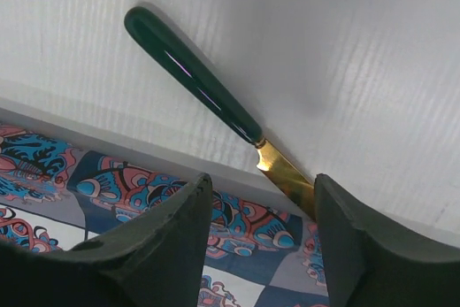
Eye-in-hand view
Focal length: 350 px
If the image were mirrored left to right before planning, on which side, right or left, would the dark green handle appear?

Right

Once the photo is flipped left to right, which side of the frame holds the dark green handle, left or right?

Right

